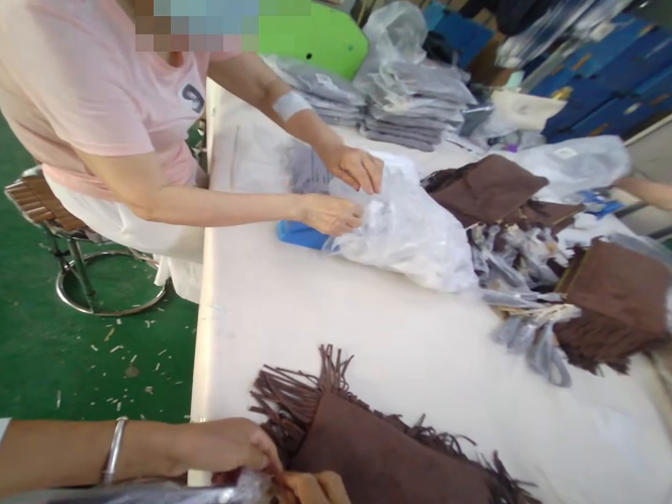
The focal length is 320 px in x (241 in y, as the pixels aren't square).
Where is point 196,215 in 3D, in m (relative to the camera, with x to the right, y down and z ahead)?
(-0.193, -0.069, 0.420)

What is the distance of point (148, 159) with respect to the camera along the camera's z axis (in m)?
0.386

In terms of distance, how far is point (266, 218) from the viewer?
46.1cm

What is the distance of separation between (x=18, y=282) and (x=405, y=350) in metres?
1.320

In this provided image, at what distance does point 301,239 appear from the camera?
24.21 inches

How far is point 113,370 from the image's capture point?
0.885 meters

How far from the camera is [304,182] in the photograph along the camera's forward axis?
0.748 m

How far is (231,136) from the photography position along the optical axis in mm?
801

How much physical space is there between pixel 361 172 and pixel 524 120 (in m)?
1.347

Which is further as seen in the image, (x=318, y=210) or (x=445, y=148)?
(x=445, y=148)

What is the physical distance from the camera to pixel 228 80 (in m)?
0.585

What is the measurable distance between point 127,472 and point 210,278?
33.2 cm

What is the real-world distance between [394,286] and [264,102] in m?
0.526

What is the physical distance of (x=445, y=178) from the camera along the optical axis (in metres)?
0.942

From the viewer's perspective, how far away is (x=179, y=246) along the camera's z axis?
70.7 cm

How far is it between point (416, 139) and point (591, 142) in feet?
1.923

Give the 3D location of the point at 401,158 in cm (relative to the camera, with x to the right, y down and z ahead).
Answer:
(18.2, -35.9, 102.8)

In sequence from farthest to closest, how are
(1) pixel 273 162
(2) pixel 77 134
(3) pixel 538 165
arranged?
1. (3) pixel 538 165
2. (1) pixel 273 162
3. (2) pixel 77 134

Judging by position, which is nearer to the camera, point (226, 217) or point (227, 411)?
point (227, 411)

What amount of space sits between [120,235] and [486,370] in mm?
794

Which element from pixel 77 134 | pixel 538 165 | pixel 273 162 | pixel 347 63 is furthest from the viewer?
pixel 538 165

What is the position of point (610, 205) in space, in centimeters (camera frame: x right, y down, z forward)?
(109.2, -23.6, 155.8)

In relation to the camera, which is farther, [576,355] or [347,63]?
[347,63]
